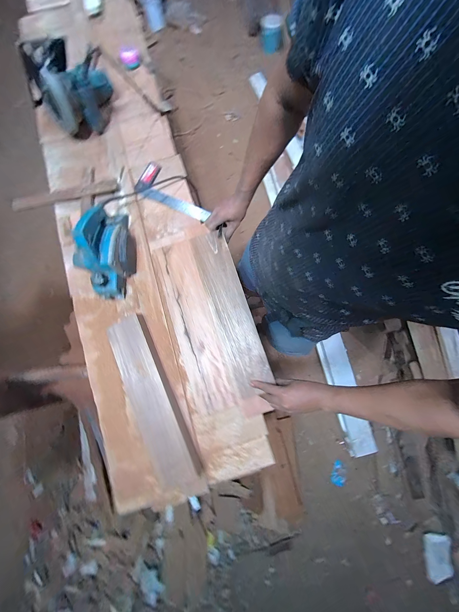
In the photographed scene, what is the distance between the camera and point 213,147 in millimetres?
1737

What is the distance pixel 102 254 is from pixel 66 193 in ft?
1.21

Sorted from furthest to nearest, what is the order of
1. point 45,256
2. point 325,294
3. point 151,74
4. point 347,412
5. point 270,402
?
point 45,256 > point 151,74 > point 270,402 > point 347,412 > point 325,294

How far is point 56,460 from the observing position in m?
1.28

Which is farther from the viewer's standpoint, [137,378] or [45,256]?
[45,256]

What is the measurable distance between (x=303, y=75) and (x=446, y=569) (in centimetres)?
210.4

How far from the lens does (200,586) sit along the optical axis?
3.657 feet

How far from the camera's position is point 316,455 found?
1.25m

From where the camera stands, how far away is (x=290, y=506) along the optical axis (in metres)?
1.15

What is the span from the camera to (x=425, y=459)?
1.23m

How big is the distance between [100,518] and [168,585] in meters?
0.47

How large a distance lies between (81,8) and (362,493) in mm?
2683

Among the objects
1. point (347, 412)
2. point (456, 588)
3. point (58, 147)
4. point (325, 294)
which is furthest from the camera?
point (456, 588)

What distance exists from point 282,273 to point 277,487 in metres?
1.32

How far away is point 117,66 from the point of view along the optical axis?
799 mm

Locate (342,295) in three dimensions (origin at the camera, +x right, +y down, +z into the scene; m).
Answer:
(0.154, -0.014, 0.297)

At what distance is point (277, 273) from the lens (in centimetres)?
39.1

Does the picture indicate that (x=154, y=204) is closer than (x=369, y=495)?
Yes

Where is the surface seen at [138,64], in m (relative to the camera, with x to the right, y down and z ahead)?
(-0.353, -0.939, 0.847)

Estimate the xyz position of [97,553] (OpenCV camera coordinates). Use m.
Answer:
(-0.658, 1.232, 1.084)

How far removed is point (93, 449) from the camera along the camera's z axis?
44.04 inches

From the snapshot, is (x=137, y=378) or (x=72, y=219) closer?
(x=137, y=378)

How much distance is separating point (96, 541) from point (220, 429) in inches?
45.85
